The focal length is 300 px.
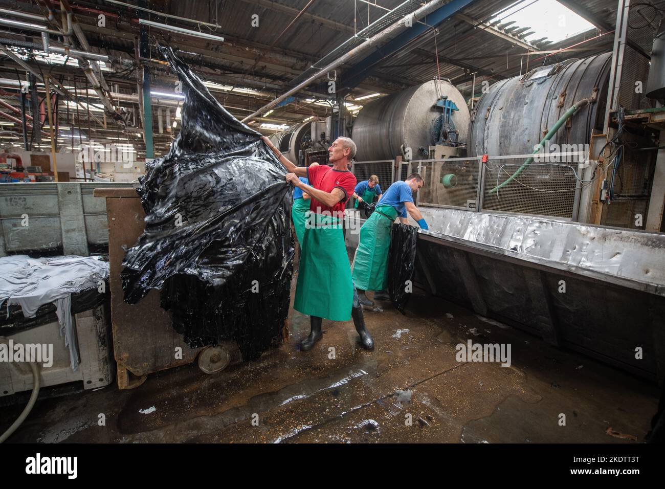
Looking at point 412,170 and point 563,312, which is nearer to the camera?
point 563,312

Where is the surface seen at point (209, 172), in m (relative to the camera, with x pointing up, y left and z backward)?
(0.50, 0.85, -2.10)

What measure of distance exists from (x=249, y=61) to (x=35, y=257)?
6821 millimetres

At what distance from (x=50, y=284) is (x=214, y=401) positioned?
1439 millimetres

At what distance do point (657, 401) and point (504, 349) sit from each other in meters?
1.09

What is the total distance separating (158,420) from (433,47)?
858cm

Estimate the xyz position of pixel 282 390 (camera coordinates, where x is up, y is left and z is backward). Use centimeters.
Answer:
(-118, 40, -244)

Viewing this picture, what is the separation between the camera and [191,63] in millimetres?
7793

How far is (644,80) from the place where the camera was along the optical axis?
14.7 ft

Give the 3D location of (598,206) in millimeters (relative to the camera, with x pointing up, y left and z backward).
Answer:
(522, -3699, -4211)

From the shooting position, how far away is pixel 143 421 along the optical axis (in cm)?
209

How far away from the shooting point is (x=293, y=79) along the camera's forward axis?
8.45 meters

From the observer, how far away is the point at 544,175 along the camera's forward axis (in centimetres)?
505

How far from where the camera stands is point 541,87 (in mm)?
5504

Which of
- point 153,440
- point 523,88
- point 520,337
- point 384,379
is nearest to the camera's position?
point 153,440

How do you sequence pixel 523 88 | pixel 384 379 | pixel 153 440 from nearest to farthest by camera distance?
1. pixel 153 440
2. pixel 384 379
3. pixel 523 88

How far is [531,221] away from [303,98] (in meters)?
7.45

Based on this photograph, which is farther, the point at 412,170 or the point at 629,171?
the point at 412,170

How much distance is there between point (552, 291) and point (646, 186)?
383 cm

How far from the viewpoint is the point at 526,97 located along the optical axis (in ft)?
18.7

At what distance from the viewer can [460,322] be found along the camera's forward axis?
12.3 ft

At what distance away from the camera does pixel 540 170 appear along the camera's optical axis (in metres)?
5.12

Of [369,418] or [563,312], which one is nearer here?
[369,418]
